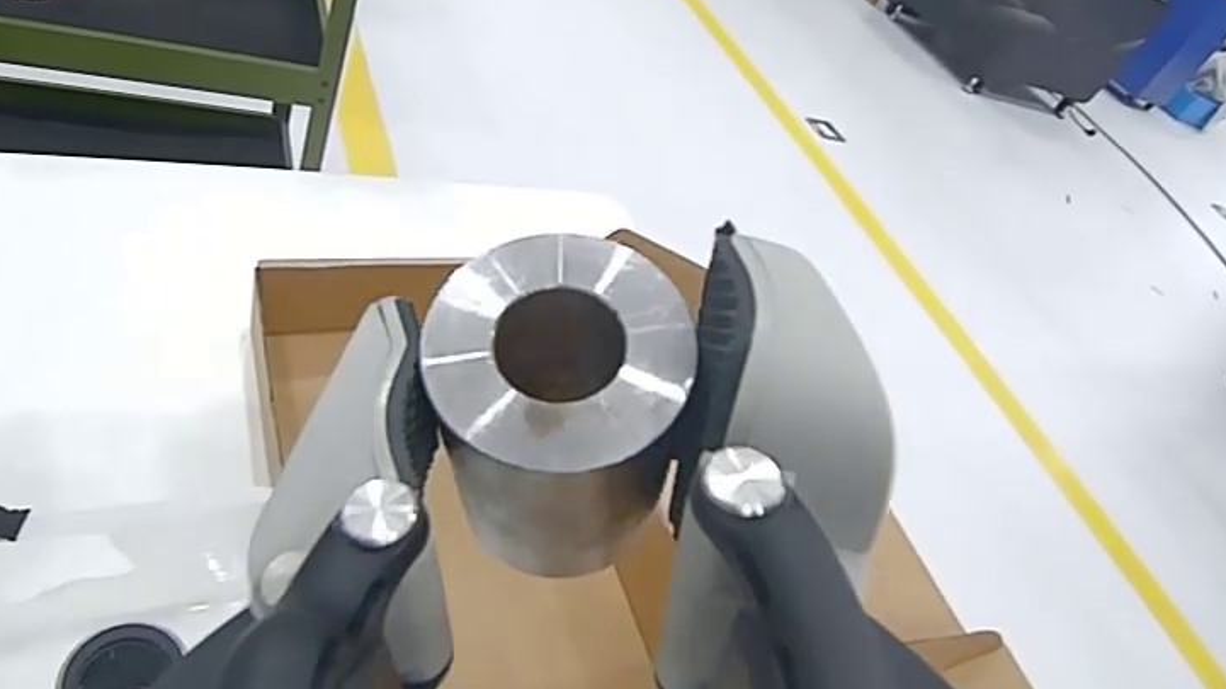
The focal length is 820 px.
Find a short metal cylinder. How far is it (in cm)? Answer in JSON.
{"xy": [560, 353], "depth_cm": 12.5}
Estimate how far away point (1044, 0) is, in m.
3.053
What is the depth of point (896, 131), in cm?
268.9
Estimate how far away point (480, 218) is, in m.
0.712
